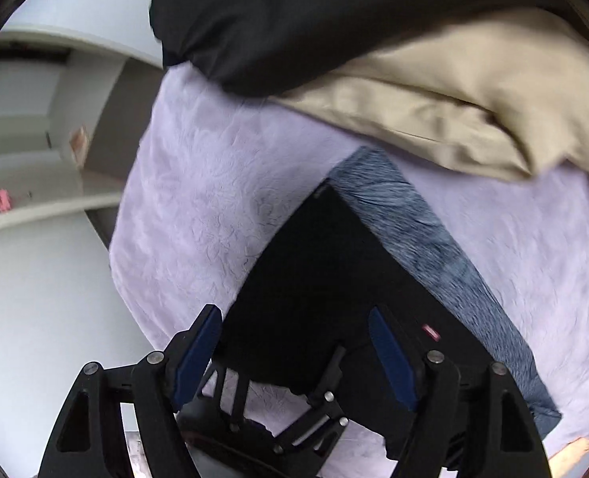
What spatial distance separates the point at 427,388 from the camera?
0.058m

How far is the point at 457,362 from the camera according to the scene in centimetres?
15.5

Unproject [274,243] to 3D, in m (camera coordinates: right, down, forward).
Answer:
(-0.014, 0.003, 0.166)

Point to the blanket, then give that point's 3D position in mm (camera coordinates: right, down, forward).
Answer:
(190, 196), at (-79, -32, 172)

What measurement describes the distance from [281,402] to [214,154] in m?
0.254

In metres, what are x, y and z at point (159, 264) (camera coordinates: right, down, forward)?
(-0.132, 0.024, 0.212)

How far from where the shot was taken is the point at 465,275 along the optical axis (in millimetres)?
135

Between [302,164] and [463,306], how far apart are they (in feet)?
0.494

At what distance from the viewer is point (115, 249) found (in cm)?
23.8

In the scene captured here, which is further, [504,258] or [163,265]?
[163,265]

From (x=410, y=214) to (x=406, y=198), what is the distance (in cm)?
1.0

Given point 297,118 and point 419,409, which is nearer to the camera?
point 419,409

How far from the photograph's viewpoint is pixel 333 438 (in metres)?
0.132

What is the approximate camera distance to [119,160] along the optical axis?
0.951m

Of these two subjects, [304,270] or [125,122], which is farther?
[125,122]

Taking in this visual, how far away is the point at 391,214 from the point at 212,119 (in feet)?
0.471

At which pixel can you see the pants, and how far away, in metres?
[321, 260], 0.160 metres

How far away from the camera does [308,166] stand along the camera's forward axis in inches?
5.92

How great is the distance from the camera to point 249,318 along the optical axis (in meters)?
0.189

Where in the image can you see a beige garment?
(440,105)
